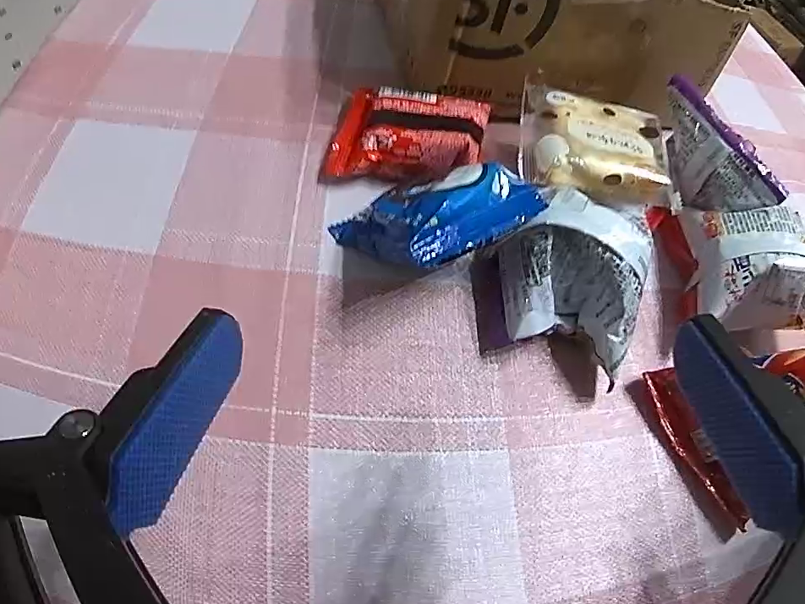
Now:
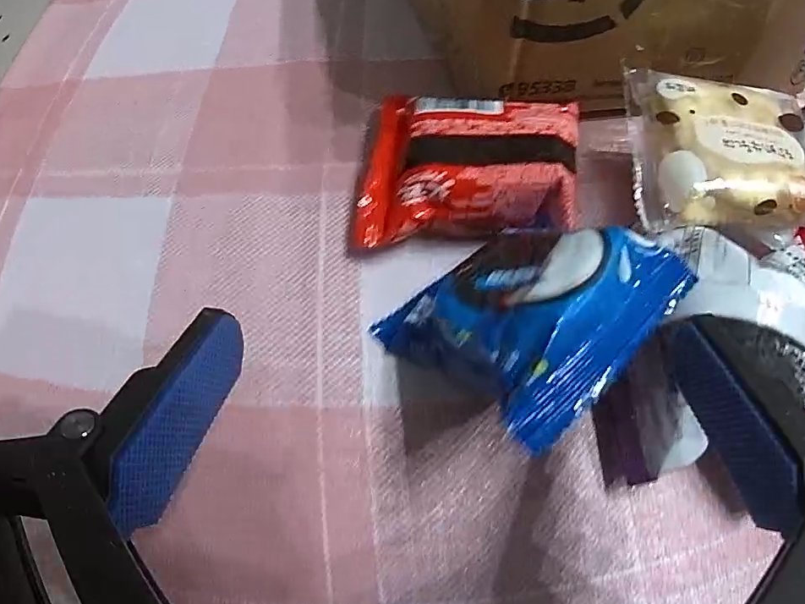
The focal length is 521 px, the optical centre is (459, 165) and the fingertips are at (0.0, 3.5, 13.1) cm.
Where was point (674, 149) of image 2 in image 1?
[548, 134]
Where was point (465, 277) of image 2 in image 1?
[396, 191]
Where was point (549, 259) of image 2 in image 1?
[447, 175]
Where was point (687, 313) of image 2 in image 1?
[537, 222]
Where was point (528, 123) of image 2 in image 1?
[452, 109]
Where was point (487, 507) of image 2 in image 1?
[393, 351]
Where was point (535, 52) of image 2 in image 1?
[464, 64]
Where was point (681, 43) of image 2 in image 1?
[573, 72]
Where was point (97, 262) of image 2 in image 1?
[134, 168]
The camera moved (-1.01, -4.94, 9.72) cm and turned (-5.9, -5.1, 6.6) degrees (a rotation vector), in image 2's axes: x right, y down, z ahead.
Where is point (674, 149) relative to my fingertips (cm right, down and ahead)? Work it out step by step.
Same point in image 1: (548, 134)
Lens distortion: small
Without the rotation = (548, 134) rotated by (5.9, 5.1, -6.6) degrees = (591, 65)
Parallax in y = 65 - 149 = -84 px
Pixels from centre = 65 - 165 = -100 px
Depth = (focal length × move down - pixels from centre × move ahead) / parallax = (521 × (-4.94) - (-100) × 9.72) / (-84) = (-2573.74 - (-972)) / (-84) = -1601.74 / (-84) = 19.1 cm
Right of the camera ≈ 8.3 cm
Down from the camera ≈ -0.6 cm
From the fingertips = (right, down, depth) - fingertips = (8.3, -0.6, 19.1) - (0.0, 3.5, 13.1) = (8.3, -4.1, 6.0) cm
Between the fingers? no
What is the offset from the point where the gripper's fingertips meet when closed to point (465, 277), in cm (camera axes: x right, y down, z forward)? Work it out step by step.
Same point in image 1: (396, 191)
Lens distortion: small
Without the rotation = (396, 191) rotated by (5.9, 5.1, -6.6) degrees = (443, 142)
Parallax in y = 142 - 277 = -135 px
Pixels from centre = 142 - 165 = -23 px
Depth = (focal length × move down - pixels from centre × move ahead) / parallax = (521 × (-4.94) - (-23) × 9.72) / (-135) = (-2573.74 - (-223.56)) / (-135) = -2350.18 / (-135) = 17.4 cm
Right of the camera = (x - centre x) × depth / focal length = (465 - 459) × 17.4 / 521 = 0.2 cm
Down from the camera = (y - centre y) × depth / focal length = (277 - 165) × 17.4 / 521 = 3.7 cm
From the fingertips = (right, down, depth) - fingertips = (0.2, 3.7, 17.4) - (0.0, 3.5, 13.1) = (0.2, 0.2, 4.3) cm
Between the fingers? no
